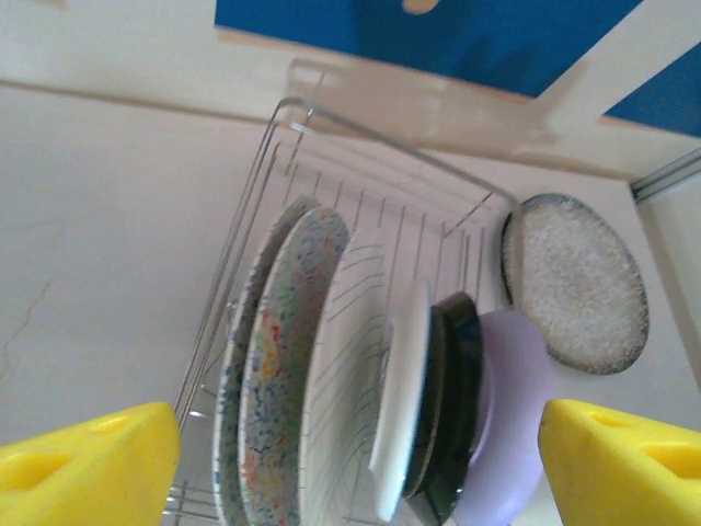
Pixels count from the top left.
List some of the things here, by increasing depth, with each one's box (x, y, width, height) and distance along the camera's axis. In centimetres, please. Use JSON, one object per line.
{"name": "colorful speckled plate", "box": [212, 197, 107, 329], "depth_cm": 23.3}
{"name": "white plate", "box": [369, 279, 63, 243], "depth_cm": 29.4}
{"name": "black plate", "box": [405, 293, 78, 233], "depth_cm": 30.8}
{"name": "black plate", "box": [402, 307, 45, 192], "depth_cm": 31.5}
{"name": "metal wire dish rack", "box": [163, 98, 359, 427], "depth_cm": 59.4}
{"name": "gray speckled plate", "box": [502, 194, 146, 181], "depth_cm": 63.9}

